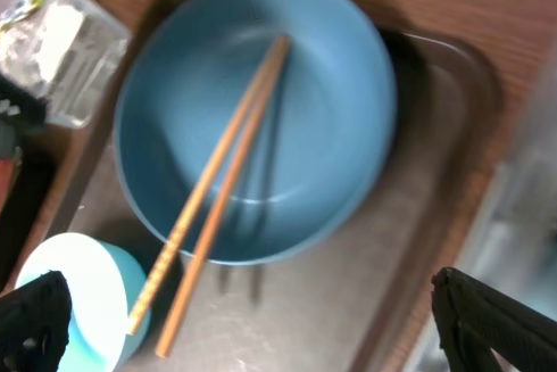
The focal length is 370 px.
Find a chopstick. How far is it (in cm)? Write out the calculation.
Pixel: (169, 249)
Edges: (128, 328), (280, 44)
Size in the image = √((280 − 128)² + (328 − 44)²) = 322 px
Real size ≈ 22.5 cm
Distance = focal length × real size ÷ size in the image = 370 × 22.5 ÷ 322 = 25.9 cm
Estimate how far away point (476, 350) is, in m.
0.08
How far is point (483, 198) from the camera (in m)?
0.22
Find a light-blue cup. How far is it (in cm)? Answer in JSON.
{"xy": [76, 258], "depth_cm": 32.6}
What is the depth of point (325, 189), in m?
0.25
